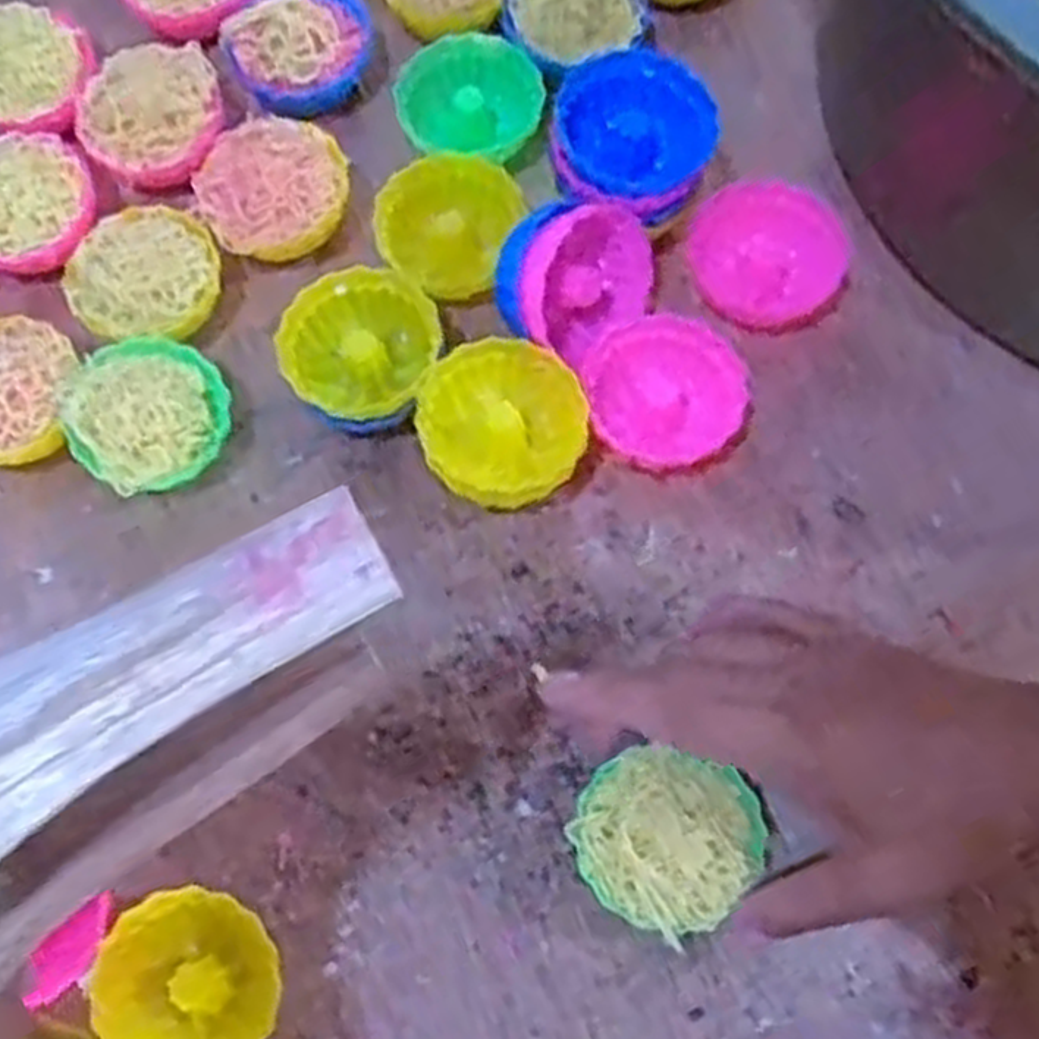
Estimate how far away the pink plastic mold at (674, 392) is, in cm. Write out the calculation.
Opposite edges: (585, 392), (750, 392)
True size ≈ 6.6 cm
Size in the image = 750 − 585 = 165 px
Focal length ≈ 1170 px
Distance = focal length × true size ÷ size in the image = 1170 × 6.6 ÷ 165 = 46.8 cm
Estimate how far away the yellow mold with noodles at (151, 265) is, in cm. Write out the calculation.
Opposite edges: (60, 280), (222, 279)
True size ≈ 6.7 cm
Size in the image = √((222 − 60)² + (280 − 279)²) = 162 px
Distance = focal length × true size ÷ size in the image = 1170 × 6.7 ÷ 162 = 48.4 cm
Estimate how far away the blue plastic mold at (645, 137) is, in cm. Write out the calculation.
Opposite edges: (551, 127), (720, 127)
True size ≈ 6.6 cm
Size in the image = 720 − 551 = 169 px
Distance = focal length × true size ÷ size in the image = 1170 × 6.6 ÷ 169 = 45.7 cm
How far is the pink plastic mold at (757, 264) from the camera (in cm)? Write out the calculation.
Opposite edges: (685, 255), (850, 255)
True size ≈ 6.7 cm
Size in the image = 850 − 685 = 165 px
Distance = focal length × true size ÷ size in the image = 1170 × 6.7 ÷ 165 = 47.5 cm
